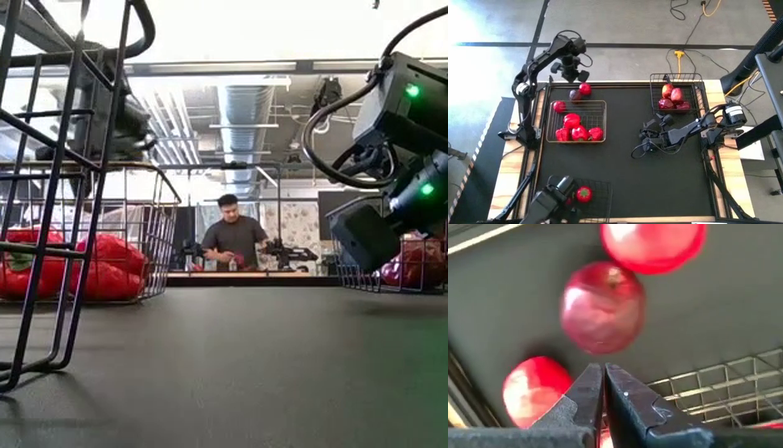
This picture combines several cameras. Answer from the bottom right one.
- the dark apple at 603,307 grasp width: 6.0 centimetres.
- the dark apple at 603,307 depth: 17.8 centimetres.
